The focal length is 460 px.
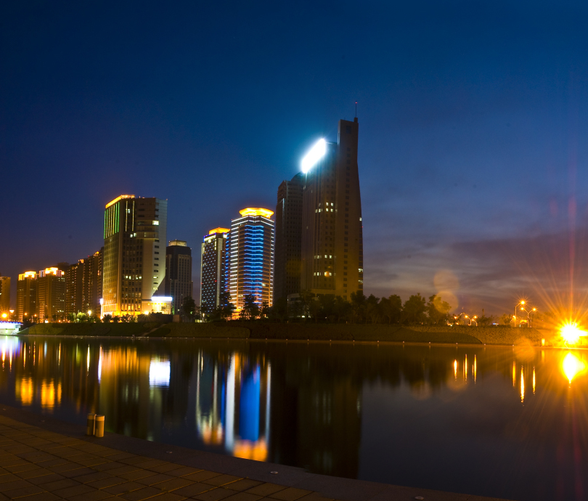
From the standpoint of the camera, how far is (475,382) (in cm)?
3422

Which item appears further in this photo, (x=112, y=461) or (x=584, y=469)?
(x=584, y=469)

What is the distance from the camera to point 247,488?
8716 mm

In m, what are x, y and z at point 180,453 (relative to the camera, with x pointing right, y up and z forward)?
(-2.63, -4.76, 10.99)

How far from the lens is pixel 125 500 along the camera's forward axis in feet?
26.7

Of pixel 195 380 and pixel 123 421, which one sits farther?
pixel 195 380

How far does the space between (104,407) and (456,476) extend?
51.0 feet

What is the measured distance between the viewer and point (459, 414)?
70.6ft

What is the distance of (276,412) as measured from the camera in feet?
69.0

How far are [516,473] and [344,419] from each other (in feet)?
26.8

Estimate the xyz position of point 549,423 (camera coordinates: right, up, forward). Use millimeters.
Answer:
(10956, -7459, 19224)

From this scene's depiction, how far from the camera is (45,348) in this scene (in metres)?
69.3

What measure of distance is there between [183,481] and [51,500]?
7.31 feet

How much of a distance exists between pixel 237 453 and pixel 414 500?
7890 millimetres

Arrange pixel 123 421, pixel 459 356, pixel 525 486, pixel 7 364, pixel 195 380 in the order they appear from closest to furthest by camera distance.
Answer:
pixel 525 486
pixel 123 421
pixel 195 380
pixel 7 364
pixel 459 356

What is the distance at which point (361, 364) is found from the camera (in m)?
48.1

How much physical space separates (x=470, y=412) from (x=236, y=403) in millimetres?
11572

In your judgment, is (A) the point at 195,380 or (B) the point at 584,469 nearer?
(B) the point at 584,469

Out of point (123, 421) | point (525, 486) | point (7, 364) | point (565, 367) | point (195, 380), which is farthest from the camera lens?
point (565, 367)

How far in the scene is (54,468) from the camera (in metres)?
9.90

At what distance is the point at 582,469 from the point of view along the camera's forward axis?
43.5 ft

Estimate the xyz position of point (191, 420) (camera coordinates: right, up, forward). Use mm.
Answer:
(-4242, -7103, 19607)

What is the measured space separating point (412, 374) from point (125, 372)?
23386 mm
